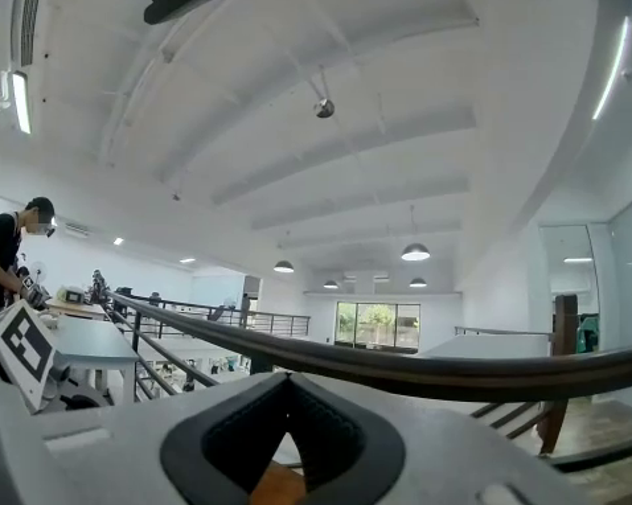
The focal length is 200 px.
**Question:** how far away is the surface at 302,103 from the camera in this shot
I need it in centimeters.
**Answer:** 239 centimeters

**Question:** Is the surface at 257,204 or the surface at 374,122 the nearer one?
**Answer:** the surface at 374,122

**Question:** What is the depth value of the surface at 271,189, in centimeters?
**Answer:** 420 centimeters

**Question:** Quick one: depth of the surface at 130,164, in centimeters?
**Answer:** 294 centimeters

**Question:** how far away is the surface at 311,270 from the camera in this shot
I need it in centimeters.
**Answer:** 639 centimeters

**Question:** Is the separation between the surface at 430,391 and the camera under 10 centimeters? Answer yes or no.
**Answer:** no

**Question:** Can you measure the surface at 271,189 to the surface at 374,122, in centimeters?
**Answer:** 243 centimeters

